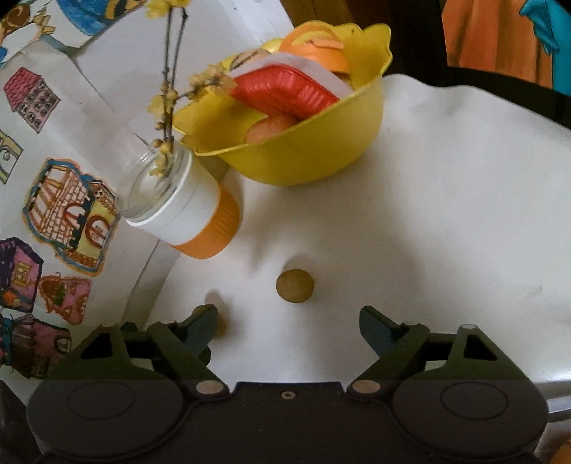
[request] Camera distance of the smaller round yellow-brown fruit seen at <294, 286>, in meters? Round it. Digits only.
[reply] 0.20
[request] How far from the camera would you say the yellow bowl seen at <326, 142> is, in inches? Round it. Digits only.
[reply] 7
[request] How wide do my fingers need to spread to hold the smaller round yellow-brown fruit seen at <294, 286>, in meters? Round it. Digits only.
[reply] 0.03
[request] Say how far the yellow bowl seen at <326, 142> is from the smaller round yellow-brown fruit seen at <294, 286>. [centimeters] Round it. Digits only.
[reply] 11
